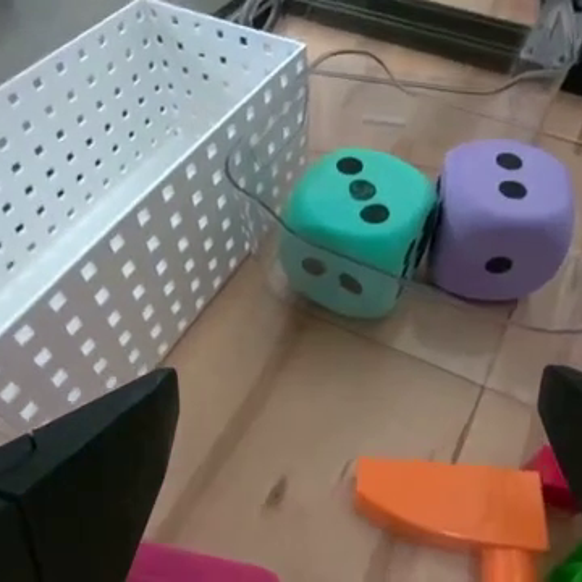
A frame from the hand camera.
Prompt: Which one, the purple die at (x=501, y=243) or the teal die at (x=362, y=202), is not the rightmost of the two?
A: the purple die B: the teal die
Response: B

Prompt: Turning the camera which way, left or right, would succeed in moving the purple die at (x=501, y=243) toward the centre of the frame?
A: left B: right
Response: B

